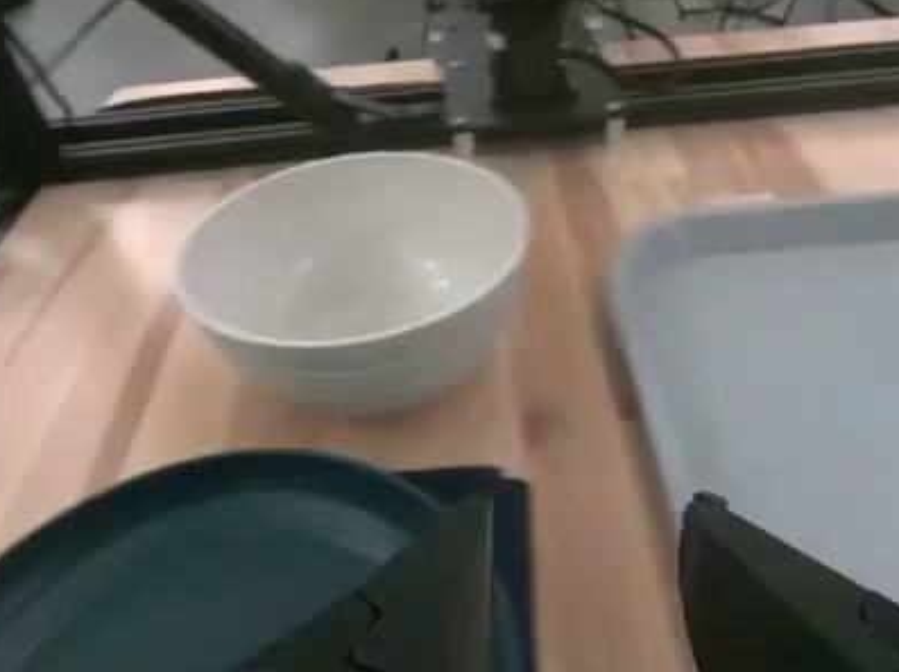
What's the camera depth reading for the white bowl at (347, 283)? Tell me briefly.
I'd estimate 37.0 cm.
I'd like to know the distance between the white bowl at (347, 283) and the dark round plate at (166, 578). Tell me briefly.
The distance is about 16.8 cm.
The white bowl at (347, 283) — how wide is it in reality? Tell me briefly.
About 13.5 cm across.
